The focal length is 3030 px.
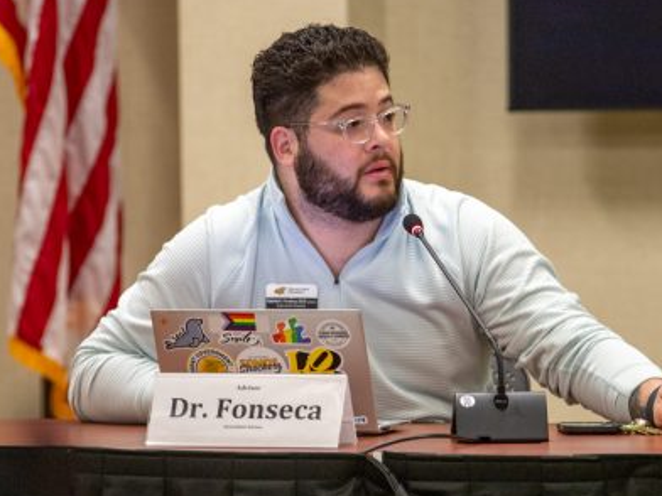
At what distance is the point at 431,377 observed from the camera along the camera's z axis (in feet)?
20.3

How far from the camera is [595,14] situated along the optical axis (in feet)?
30.0

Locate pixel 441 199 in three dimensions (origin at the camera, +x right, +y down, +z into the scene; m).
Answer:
(0.24, -0.10, 6.51)

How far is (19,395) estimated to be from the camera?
1004 centimetres

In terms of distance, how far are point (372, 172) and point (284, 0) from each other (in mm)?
2812

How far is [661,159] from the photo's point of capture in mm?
9427

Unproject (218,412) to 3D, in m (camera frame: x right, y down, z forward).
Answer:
(-0.18, 0.27, 4.97)

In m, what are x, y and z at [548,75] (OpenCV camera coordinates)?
(0.66, -0.52, 9.17)

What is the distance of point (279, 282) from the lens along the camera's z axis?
247 inches

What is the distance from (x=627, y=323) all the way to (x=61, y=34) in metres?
1.97

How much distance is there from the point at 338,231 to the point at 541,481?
1939 mm

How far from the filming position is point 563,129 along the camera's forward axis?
31.2ft

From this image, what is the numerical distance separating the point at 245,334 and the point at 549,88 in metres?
4.15

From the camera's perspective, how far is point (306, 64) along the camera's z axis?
626 cm

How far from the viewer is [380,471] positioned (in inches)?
175

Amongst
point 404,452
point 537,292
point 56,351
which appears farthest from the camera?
point 56,351

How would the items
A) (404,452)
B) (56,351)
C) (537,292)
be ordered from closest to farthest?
1. (404,452)
2. (537,292)
3. (56,351)

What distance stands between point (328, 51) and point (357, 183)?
0.29m

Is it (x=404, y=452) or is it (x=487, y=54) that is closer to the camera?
(x=404, y=452)

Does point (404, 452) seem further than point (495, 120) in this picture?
No

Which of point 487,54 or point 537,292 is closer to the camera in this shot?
point 537,292

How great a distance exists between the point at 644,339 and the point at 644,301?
0.40 ft

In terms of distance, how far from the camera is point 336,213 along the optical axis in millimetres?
6235
